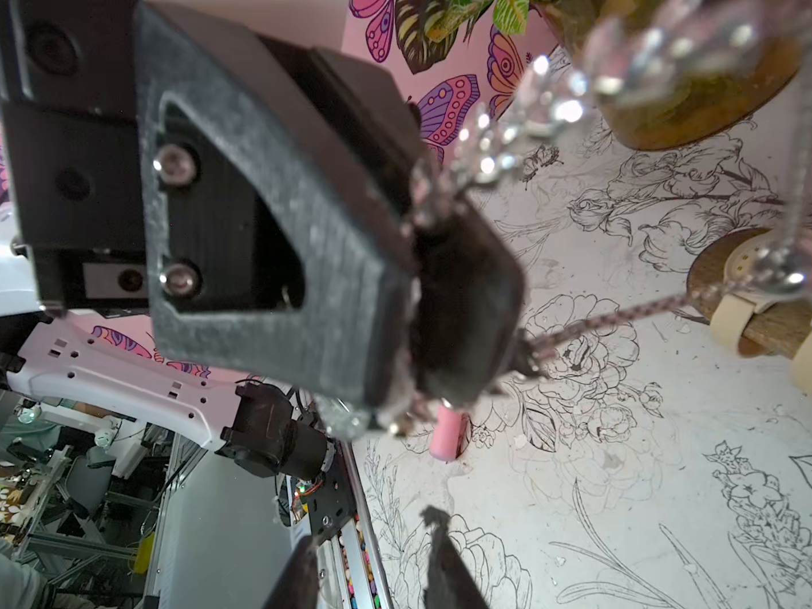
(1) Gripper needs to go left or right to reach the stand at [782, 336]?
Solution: right
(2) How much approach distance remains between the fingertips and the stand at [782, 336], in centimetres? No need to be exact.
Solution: 10
